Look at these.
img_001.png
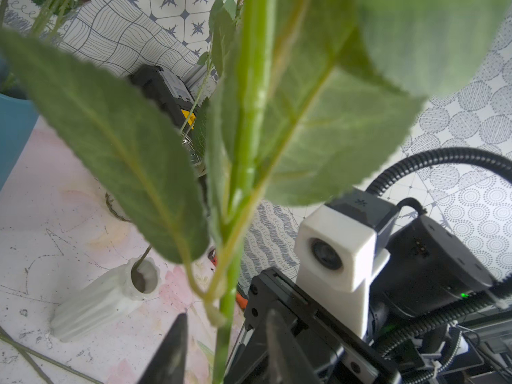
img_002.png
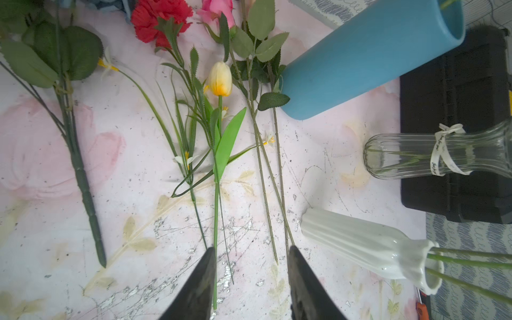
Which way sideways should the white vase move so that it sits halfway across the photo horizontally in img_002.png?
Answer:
Left.
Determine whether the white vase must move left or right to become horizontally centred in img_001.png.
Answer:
Right.
